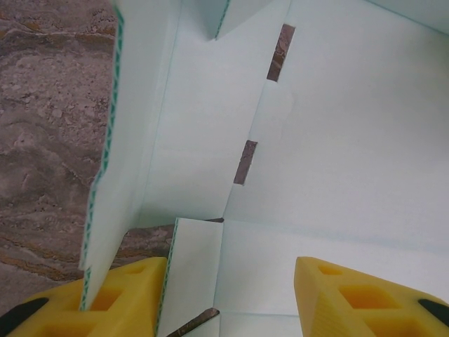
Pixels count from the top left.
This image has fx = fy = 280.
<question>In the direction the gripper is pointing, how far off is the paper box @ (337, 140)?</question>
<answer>roughly 52 millimeters</answer>
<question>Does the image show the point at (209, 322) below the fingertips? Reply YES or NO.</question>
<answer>YES</answer>
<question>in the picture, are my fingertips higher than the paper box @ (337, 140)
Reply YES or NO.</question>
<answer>NO</answer>
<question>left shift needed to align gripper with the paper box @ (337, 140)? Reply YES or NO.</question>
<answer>NO</answer>
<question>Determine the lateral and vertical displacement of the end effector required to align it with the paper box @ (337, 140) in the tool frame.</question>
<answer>right by 48 millimeters, up by 29 millimeters</answer>
